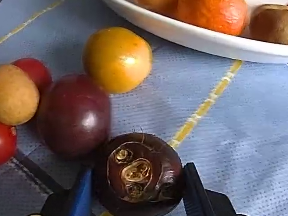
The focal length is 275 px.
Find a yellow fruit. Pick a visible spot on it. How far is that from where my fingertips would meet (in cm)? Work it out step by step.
Where the fingertips would meet: at (141, 176), depth ≈ 12.9 cm
Yellow fruit: at (117, 59), depth ≈ 13.9 cm
Ahead = object depth - fingertip depth = 13.9 - 12.9 = 1.0 cm
Right of the fingertips ≈ -1.2 cm
Down from the fingertips ≈ -5.8 cm
Distance = √(ahead² + right² + down²) = √(1.0² + (-1.2)² + (-5.8)²) = 6.0 cm
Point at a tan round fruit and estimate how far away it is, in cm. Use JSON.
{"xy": [9, 93], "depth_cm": 11.0}
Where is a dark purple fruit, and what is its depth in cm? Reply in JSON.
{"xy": [73, 114], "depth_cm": 11.8}
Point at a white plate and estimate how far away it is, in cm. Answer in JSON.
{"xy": [225, 51], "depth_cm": 15.0}
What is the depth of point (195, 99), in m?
0.160
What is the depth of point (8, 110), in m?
0.110
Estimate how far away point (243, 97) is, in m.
0.161
